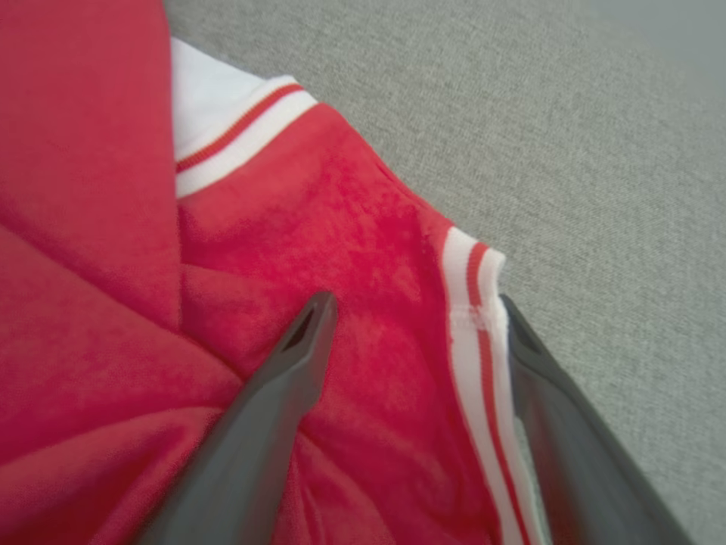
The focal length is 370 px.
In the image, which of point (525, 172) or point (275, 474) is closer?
point (275, 474)

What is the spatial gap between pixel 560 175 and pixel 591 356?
6.6cm

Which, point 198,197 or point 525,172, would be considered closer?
point 198,197

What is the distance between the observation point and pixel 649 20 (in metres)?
0.184

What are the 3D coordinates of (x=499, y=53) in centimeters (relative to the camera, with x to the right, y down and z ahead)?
(5.5, -8.9, 14.5)

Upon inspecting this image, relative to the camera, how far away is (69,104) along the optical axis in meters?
0.104

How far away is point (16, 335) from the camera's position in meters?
0.084

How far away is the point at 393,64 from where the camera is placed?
0.131 metres

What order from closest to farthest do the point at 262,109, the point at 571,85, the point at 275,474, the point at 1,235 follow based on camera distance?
the point at 275,474, the point at 1,235, the point at 262,109, the point at 571,85

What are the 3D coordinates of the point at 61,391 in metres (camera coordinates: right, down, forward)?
(-0.064, 0.025, 0.083)

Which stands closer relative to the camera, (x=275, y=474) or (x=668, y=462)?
(x=275, y=474)

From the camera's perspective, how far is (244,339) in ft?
0.314

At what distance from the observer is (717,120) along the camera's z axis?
0.166 metres

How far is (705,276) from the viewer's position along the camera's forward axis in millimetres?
132

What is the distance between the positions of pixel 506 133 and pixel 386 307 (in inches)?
3.19

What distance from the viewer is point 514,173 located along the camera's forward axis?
0.127 metres

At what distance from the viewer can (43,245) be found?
9.3cm

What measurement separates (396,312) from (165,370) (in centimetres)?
5.8

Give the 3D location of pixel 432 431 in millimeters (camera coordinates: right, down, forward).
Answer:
(18, 41, 95)

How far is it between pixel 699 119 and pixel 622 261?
0.107 meters

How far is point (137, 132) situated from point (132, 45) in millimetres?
30

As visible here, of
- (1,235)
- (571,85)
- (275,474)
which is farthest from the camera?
(571,85)

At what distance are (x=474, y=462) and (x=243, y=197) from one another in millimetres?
92
